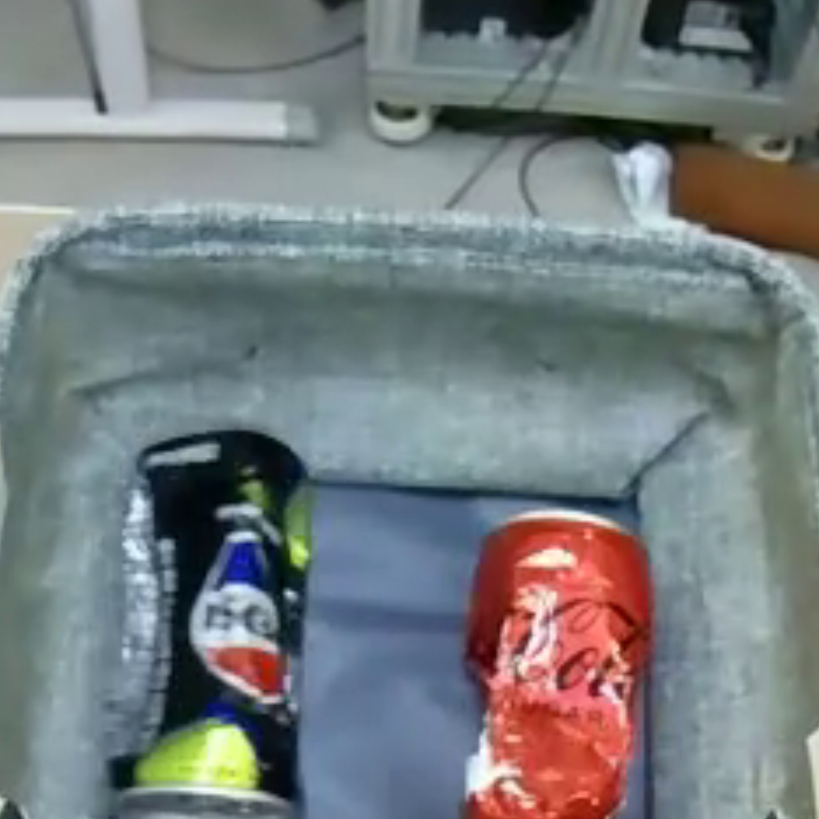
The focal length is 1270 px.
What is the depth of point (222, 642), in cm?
34.8
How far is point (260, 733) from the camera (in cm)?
34.1
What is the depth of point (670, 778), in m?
0.361
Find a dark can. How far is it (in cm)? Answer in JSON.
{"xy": [225, 635], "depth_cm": 34.9}
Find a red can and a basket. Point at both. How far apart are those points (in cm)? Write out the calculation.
Red can: pixel (544, 757), depth ≈ 33.1 cm
Basket: pixel (397, 274), depth ≈ 35.6 cm
Gap in the image plane ≈ 13.9 cm
Depth gap = 35.6 - 33.1 = 2.5 cm
Straight-line distance = √(gap in the image plane² + depth gap²) = √(13.9² + 2.5²) = 14.1 cm
